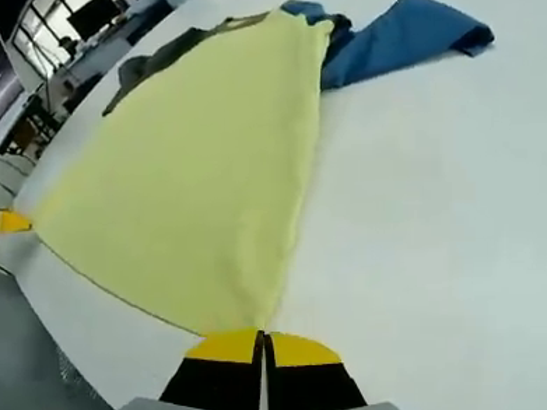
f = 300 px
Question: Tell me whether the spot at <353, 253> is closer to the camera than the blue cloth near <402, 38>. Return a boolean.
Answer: true

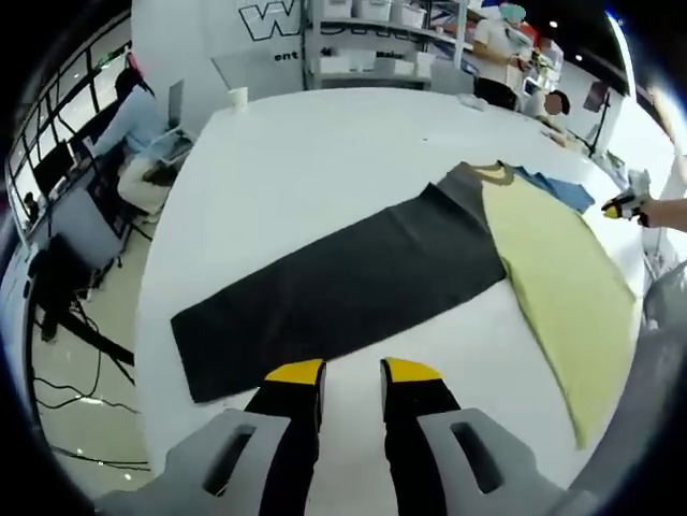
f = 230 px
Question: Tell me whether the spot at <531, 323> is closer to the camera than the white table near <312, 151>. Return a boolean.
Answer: true

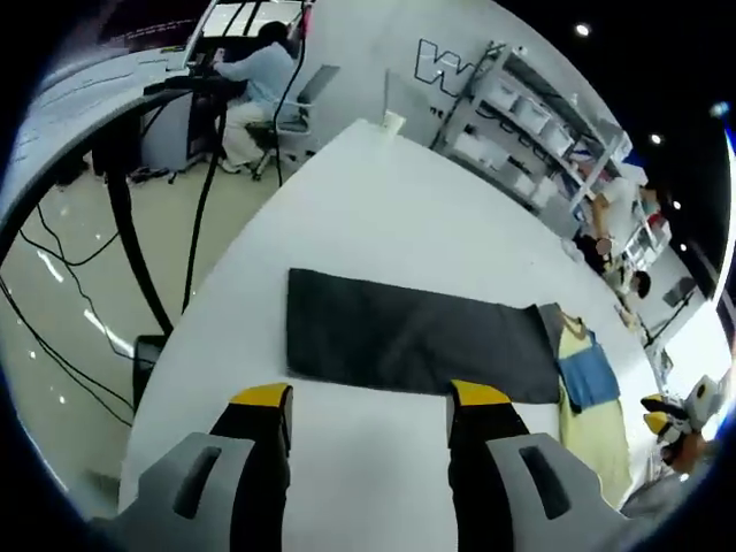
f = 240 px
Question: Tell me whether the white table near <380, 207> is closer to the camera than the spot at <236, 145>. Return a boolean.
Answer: true

